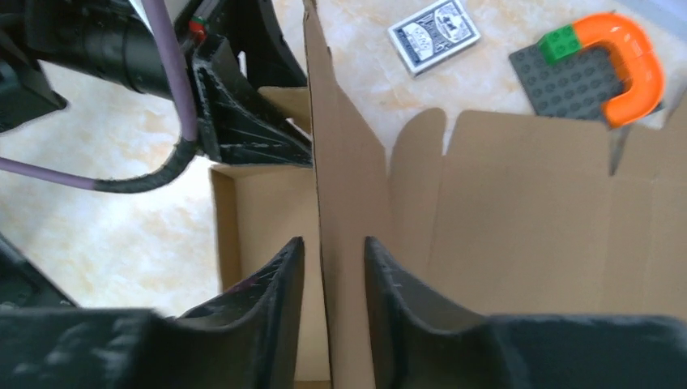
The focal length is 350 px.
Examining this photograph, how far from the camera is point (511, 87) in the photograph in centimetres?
41.7

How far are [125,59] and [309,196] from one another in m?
0.250

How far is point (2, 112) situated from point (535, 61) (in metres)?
0.488

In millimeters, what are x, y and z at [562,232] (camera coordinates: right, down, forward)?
(245, 40, 390)

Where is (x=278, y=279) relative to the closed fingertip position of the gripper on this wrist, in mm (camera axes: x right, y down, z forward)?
(-14, 2, -53)

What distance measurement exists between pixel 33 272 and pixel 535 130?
649 mm

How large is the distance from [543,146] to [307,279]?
31.4 centimetres

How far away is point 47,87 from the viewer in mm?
223

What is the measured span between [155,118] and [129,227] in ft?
0.473

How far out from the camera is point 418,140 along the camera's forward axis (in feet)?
1.377

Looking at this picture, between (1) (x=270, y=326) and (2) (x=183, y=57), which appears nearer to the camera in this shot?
(1) (x=270, y=326)

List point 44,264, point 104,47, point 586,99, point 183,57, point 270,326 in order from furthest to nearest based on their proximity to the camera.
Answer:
point 44,264
point 586,99
point 104,47
point 183,57
point 270,326

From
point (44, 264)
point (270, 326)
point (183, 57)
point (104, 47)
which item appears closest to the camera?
point (270, 326)

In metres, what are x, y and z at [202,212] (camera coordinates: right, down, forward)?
(-0.178, 0.020, 0.439)

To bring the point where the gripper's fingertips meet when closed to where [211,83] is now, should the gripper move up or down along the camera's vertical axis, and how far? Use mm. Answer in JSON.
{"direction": "up", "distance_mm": 83}

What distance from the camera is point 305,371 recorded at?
0.407m

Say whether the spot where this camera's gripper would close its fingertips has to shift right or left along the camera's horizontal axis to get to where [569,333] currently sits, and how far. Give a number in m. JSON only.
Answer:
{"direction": "right", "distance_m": 0.025}

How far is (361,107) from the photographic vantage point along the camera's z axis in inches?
17.05

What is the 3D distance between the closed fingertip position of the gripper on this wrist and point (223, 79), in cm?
11.1

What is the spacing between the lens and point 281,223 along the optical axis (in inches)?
16.81

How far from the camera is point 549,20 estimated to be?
1.377ft

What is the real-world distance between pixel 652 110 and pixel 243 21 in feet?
1.446

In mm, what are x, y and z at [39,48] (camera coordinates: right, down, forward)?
(-184, -90, 209)

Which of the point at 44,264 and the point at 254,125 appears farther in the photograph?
the point at 44,264

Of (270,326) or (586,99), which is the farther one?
(586,99)

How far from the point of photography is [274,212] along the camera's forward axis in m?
0.429

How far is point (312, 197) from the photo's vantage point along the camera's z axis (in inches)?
16.78
